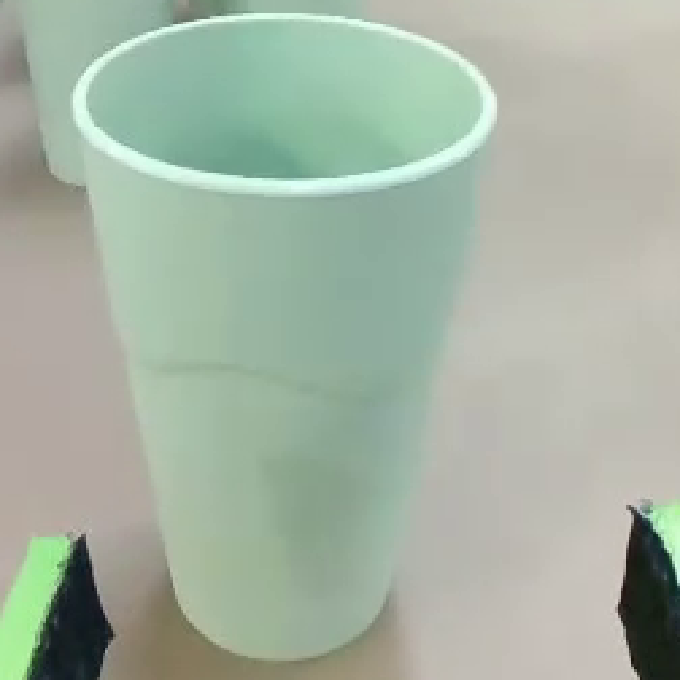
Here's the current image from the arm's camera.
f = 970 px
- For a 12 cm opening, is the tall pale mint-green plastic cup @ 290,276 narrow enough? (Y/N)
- Y
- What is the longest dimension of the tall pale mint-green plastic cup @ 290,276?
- 16.8 cm
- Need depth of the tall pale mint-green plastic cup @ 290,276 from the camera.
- 18.0 cm
